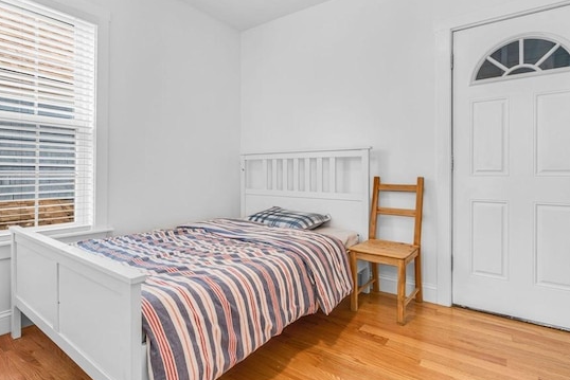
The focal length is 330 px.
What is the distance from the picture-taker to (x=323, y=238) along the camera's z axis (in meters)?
2.32

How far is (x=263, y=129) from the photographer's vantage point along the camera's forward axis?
3.49 m

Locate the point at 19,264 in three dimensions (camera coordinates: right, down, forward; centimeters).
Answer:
(-157, 44, 194)

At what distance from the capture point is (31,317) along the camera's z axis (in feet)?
5.94

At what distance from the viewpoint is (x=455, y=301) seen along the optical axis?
250cm

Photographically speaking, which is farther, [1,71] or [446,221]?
[446,221]

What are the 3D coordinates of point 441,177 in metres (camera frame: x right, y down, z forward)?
(1.17, -0.10, 2.47)

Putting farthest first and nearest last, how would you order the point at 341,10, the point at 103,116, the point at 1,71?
the point at 341,10 > the point at 103,116 > the point at 1,71

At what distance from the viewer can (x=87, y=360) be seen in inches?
53.9

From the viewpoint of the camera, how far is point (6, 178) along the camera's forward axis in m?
2.02

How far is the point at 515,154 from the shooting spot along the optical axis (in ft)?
7.36

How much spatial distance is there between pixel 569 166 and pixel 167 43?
10.3ft

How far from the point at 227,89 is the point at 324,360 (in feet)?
8.99

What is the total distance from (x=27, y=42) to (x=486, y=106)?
10.3 ft

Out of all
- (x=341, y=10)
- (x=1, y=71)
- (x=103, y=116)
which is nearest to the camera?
(x=1, y=71)

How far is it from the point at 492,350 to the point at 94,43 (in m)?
3.28

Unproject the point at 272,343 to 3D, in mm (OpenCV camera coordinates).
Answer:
(-74, 914, 1993)

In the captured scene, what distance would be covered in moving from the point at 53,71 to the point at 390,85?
2.50 m

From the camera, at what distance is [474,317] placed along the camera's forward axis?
233 centimetres

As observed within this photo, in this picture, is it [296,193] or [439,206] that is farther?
[296,193]

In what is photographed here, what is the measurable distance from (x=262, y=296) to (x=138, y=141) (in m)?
1.78

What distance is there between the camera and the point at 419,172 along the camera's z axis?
2581 mm

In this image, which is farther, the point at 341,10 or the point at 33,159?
the point at 341,10
